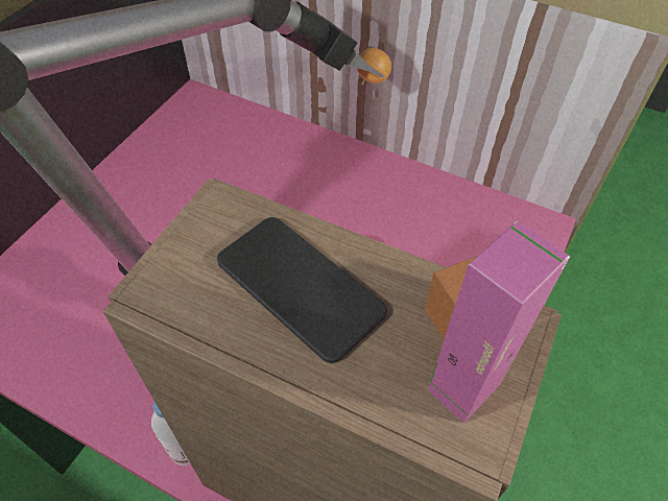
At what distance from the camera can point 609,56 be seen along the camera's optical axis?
1033mm

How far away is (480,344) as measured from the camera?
0.393m

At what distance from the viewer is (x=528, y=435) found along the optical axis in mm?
1874

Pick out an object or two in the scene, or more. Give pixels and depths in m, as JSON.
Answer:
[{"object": "phone", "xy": [303, 288], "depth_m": 0.545}, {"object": "box", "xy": [494, 316], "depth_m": 0.363}]

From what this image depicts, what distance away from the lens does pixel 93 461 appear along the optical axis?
181.5cm

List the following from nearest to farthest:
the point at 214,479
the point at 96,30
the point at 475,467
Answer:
the point at 475,467, the point at 96,30, the point at 214,479

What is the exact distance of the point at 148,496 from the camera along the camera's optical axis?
1.756 meters

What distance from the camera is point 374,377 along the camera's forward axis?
50.2cm

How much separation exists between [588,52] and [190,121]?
36.61 inches

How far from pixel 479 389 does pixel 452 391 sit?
3.8cm

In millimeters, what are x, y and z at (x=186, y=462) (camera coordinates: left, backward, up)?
(243, -984, -349)

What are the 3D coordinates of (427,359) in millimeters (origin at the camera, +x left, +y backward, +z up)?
(-80, -512, -93)

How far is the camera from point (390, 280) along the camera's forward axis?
561 millimetres

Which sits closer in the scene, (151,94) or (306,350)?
(306,350)

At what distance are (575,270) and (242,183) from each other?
4.724 feet

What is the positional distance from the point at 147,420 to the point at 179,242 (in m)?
0.575

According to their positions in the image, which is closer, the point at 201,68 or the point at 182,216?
the point at 182,216

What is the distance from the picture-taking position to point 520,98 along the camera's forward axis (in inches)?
46.26
